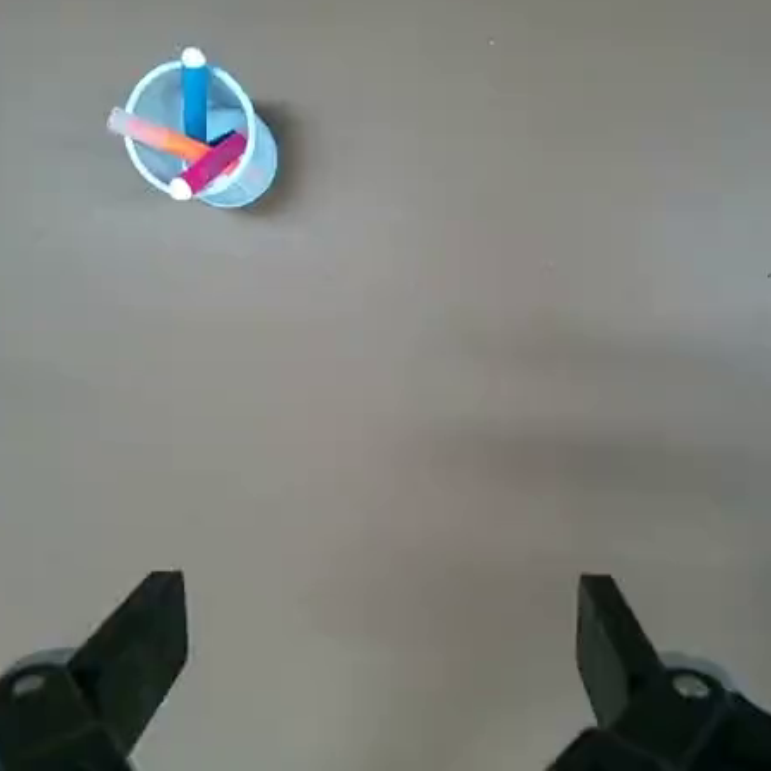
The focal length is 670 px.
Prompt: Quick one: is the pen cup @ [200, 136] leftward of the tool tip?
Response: yes

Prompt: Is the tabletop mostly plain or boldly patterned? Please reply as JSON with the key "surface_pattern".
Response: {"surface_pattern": "mostly plain"}

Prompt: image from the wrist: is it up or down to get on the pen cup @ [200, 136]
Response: up

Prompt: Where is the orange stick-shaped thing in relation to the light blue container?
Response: In it, leaning on its rim

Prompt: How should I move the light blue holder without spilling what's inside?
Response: Grip its sides and keep it upright

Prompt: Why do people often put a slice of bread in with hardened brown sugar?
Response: The sugar takes up moisture from the bread and softens again.

